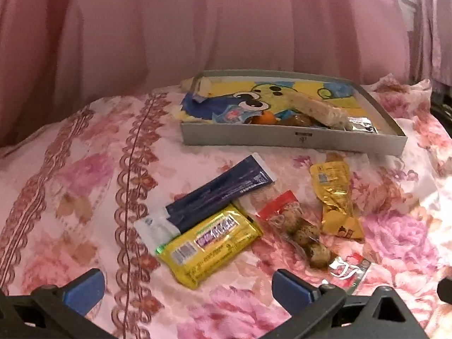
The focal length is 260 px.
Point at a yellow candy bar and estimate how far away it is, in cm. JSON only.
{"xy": [197, 253], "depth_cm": 26.0}
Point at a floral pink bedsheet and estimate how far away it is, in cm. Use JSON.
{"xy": [48, 210], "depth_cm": 31.7}
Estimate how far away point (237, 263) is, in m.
0.268
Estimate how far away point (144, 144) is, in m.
0.353
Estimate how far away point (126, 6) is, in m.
0.433
